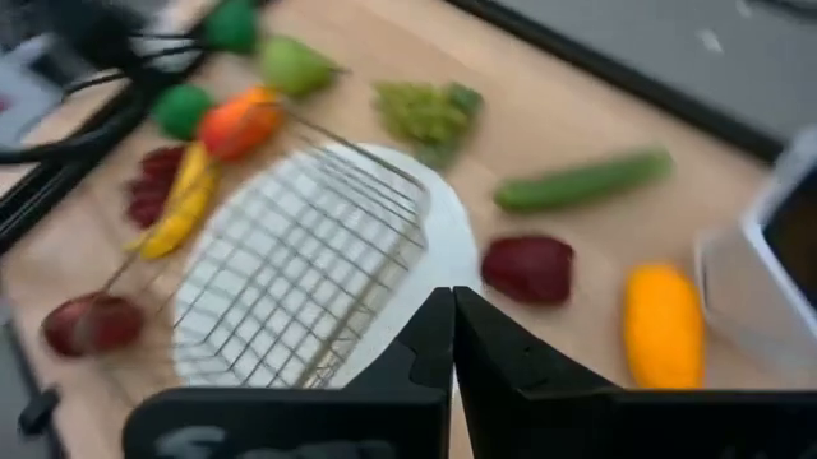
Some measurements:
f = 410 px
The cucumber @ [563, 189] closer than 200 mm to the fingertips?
nope
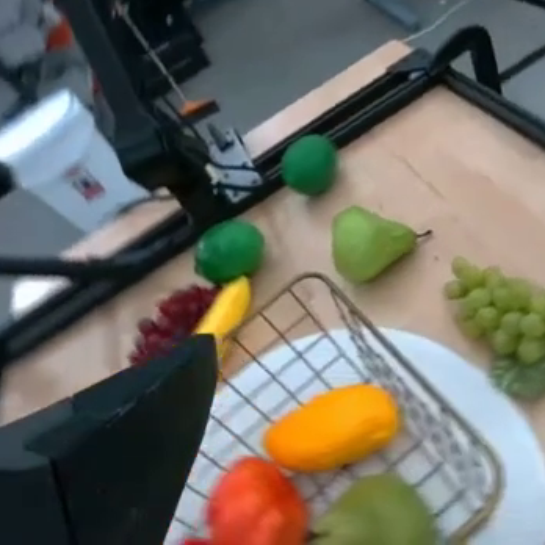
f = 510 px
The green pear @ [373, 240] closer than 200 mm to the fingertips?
nope
